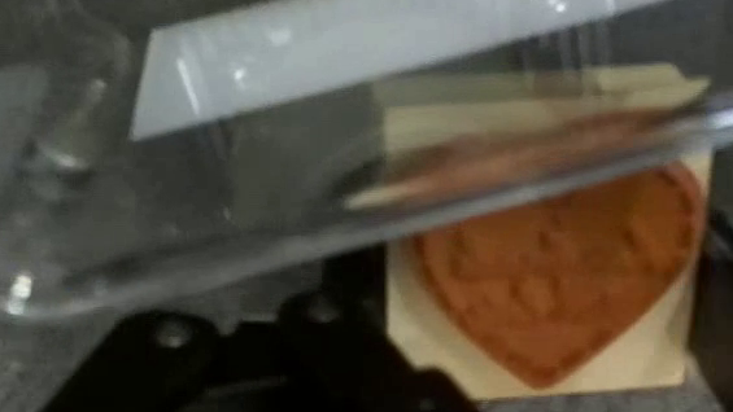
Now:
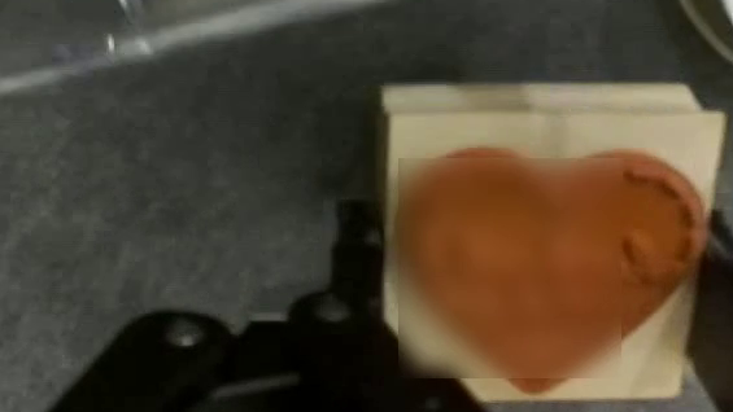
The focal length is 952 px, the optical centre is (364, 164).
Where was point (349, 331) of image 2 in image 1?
on the gripper
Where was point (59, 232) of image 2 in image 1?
hidden
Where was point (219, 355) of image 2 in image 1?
on the gripper
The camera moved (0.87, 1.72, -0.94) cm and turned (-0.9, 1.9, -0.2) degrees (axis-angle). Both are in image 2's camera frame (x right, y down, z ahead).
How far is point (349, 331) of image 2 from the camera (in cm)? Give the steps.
Same point in image 1: it moves with the camera, so can't triangulate
Estimated depth ≈ 11.9 cm
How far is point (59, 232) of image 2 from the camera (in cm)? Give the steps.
Same point in image 1: hidden, so can't triangulate
Estimated depth ≈ 18.0 cm
